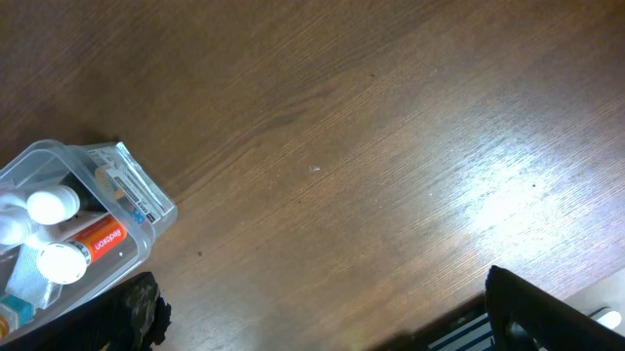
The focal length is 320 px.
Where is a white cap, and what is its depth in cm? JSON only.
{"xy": [53, 204], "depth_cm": 25.3}
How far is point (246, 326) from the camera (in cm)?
41.2
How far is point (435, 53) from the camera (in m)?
0.329
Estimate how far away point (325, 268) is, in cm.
39.0
